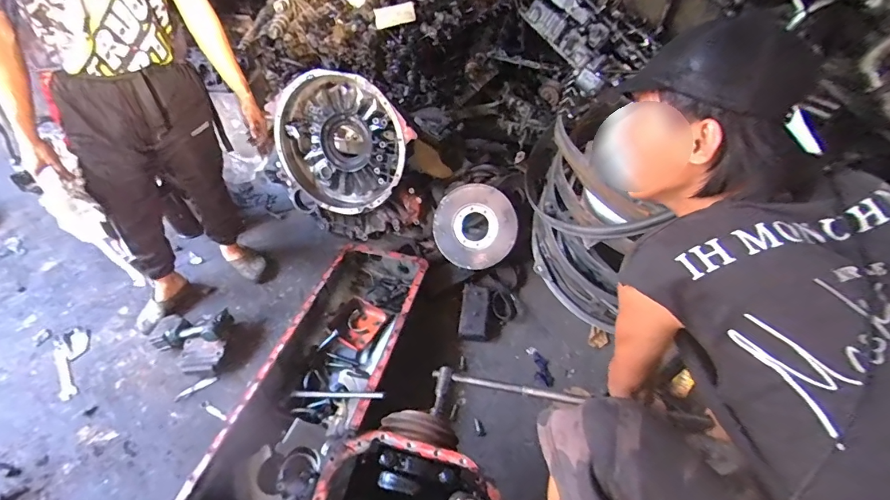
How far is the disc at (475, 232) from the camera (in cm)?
164.6
